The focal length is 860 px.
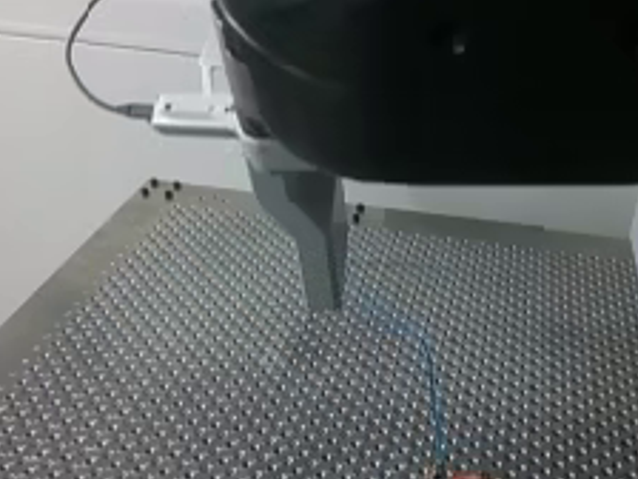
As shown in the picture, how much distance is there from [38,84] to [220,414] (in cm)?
108.4

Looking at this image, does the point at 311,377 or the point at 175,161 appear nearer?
the point at 311,377

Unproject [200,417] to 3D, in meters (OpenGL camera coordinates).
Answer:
(-0.100, -0.152, -0.757)

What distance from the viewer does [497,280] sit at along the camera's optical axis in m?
0.955

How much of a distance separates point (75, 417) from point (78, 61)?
1.006 meters

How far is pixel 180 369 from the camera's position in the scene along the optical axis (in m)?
0.816

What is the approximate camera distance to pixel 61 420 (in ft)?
2.478

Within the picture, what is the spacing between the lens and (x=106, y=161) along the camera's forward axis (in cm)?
171.1

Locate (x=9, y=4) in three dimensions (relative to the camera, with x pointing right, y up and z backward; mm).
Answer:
(-573, 440, -1724)

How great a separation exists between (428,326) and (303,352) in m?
0.133

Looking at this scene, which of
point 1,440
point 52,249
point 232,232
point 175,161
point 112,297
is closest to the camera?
point 1,440

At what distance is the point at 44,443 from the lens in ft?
2.394

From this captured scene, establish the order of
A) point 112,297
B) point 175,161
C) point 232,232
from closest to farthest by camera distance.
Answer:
point 112,297 < point 232,232 < point 175,161

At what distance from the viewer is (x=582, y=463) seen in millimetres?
701

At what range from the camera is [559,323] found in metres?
0.883

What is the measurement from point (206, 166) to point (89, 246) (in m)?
0.676

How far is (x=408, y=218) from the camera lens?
1.091 metres

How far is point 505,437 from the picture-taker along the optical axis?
28.76 inches

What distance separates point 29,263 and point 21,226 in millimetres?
88

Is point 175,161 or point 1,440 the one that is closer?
point 1,440

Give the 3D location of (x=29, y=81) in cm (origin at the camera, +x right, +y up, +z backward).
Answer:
(-51.9, 28.7, -166.1)

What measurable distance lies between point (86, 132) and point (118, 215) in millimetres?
659

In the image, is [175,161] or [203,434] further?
[175,161]
